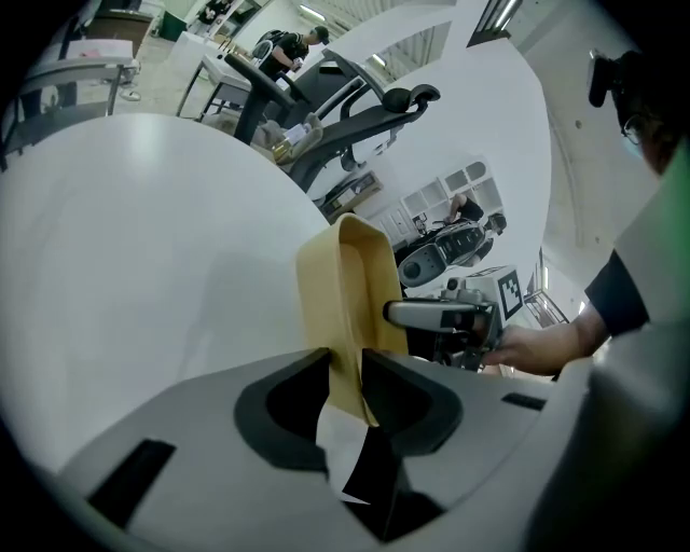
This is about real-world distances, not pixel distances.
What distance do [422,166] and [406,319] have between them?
2202 millimetres

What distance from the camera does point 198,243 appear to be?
0.128m

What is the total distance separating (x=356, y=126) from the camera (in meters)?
0.465

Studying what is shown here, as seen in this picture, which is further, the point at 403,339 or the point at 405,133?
the point at 405,133

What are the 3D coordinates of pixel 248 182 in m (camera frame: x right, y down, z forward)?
(-0.138, -0.128, 0.193)

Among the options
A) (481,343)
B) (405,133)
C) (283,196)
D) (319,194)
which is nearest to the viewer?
(481,343)

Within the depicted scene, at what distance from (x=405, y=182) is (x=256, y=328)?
87.34 inches

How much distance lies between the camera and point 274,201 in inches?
8.77

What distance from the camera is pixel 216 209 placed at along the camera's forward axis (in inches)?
5.84

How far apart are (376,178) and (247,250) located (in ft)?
5.346

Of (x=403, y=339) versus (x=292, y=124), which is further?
(x=292, y=124)

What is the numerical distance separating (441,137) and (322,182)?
5.482ft

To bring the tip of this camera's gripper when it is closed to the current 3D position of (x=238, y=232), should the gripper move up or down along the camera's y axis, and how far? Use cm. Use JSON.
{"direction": "up", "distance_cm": 10.1}

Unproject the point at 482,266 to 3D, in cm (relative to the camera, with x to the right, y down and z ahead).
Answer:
(205.0, -9.3, 202.9)

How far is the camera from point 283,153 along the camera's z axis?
21.22 inches

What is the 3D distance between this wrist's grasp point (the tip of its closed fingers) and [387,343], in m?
0.075

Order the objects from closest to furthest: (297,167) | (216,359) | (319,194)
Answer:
(216,359) < (297,167) < (319,194)

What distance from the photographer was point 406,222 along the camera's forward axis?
163.5cm

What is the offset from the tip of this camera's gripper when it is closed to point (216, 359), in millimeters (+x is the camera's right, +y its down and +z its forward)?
(-124, 24, 2)

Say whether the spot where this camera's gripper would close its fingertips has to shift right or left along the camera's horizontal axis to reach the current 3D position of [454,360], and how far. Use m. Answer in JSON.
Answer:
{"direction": "right", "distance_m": 0.120}

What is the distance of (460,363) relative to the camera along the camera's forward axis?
15.7cm

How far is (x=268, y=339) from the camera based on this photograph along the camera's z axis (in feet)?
0.524

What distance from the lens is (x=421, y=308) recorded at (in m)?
0.144

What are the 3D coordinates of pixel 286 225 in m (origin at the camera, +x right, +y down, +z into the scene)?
(-0.088, -0.070, 0.228)

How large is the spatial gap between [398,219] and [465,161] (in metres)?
1.143

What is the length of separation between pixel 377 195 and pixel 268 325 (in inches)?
86.76
